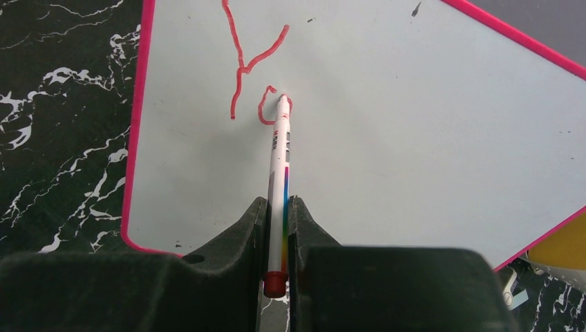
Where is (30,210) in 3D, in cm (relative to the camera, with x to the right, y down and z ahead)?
(-26.0, 4.1, 29.2)

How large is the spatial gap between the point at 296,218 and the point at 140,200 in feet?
0.641

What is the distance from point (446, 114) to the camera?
0.716ft

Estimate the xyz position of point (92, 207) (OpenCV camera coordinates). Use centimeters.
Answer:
(-21.0, 4.0, 31.0)

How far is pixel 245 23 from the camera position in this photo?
0.565ft

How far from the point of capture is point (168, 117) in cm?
20.8

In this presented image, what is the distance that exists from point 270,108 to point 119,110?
0.733 feet

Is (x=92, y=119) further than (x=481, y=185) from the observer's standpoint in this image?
Yes

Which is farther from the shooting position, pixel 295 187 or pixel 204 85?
pixel 295 187

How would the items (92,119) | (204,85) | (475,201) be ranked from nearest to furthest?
(204,85) < (475,201) < (92,119)

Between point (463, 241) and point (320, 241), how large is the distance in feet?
0.957

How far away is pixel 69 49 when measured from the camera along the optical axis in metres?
0.330

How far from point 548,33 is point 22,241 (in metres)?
0.738

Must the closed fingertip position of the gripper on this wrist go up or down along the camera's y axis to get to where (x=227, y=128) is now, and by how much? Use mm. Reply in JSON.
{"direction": "up", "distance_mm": 47}

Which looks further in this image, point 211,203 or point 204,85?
point 211,203

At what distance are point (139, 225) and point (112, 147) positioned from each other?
0.108 meters

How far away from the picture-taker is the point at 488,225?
0.303 meters

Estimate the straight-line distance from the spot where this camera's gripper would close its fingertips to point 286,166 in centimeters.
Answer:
2.0

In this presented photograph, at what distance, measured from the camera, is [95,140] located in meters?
0.322

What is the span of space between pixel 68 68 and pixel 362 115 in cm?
32.6

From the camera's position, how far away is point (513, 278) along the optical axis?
1.520 feet

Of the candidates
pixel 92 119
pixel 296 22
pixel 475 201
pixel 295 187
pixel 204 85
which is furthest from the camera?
pixel 92 119

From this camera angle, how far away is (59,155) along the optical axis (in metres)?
0.308

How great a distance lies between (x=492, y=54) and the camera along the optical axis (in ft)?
0.629

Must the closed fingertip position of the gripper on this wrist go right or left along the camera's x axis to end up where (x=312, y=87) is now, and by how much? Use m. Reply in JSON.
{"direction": "right", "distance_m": 0.020}

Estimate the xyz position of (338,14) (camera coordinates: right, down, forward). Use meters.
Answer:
(0.026, -0.089, 0.172)

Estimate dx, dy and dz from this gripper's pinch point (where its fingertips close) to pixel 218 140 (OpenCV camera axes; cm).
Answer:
(-4.8, -3.9, 7.3)
